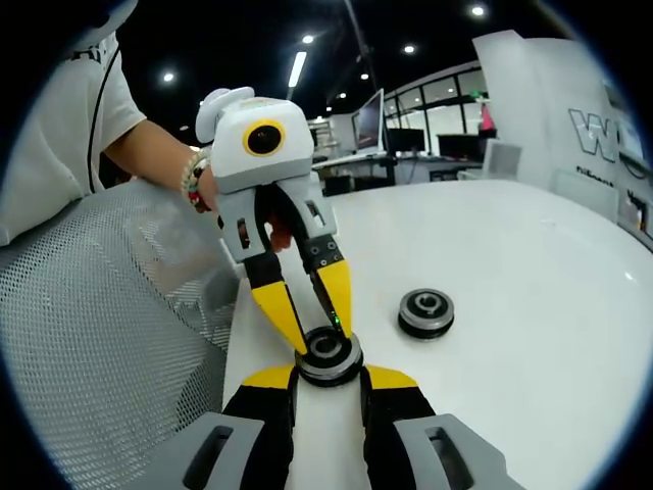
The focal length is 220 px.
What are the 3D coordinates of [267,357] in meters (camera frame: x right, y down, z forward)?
(-0.046, 0.073, 0.145)

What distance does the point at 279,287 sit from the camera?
4.88 inches

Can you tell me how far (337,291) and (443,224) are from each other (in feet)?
0.927

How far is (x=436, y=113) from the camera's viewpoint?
2.829 metres

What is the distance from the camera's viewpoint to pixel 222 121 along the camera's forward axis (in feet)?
0.338

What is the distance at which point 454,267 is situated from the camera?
0.209 metres

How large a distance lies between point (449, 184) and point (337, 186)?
3054mm

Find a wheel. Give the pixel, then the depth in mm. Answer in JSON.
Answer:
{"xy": [425, 311], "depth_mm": 136}

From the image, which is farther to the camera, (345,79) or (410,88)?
(410,88)

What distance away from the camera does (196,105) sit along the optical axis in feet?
8.627

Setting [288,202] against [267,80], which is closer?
[288,202]

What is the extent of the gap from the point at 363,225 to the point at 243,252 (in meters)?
0.265

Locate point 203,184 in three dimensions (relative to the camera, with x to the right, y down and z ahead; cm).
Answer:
(-12.2, -7.4, 17.5)

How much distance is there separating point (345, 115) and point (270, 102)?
5.616 metres

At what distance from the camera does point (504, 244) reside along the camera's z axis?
0.232 m

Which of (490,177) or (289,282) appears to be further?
(490,177)

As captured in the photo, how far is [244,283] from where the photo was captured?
249 millimetres

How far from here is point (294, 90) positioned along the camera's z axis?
10.550 ft

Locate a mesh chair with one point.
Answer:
[113, 338]
